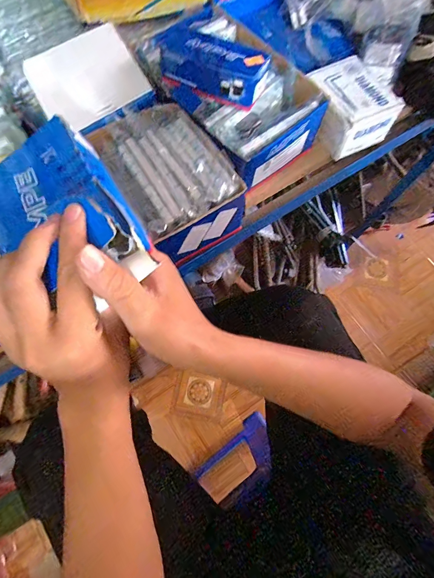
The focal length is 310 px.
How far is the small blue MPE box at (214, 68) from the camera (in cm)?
35.7
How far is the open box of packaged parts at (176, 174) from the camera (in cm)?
36.3
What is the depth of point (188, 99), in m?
0.37
